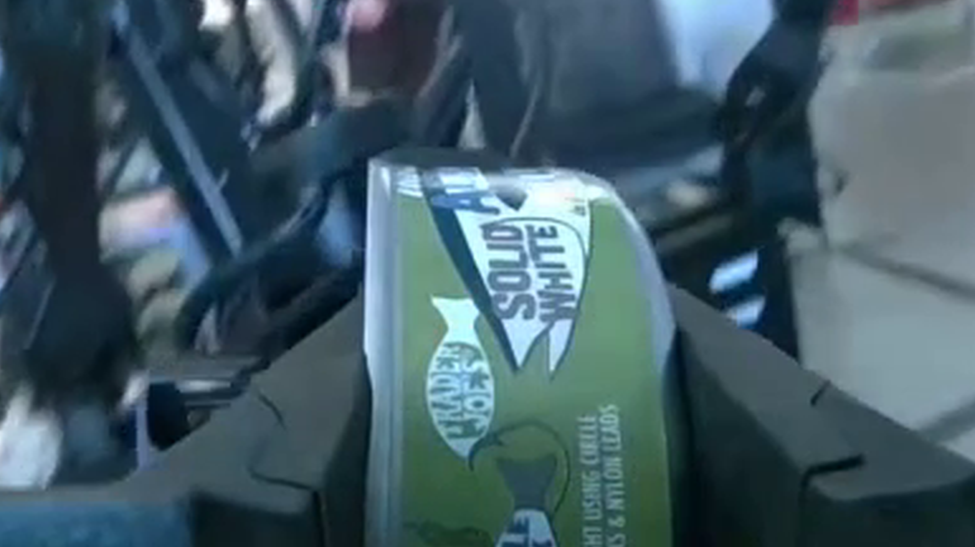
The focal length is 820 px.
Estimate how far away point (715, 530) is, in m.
0.08
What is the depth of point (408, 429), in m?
0.08
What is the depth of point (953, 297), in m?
2.22
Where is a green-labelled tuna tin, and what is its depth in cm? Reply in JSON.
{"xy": [520, 327], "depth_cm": 8.1}
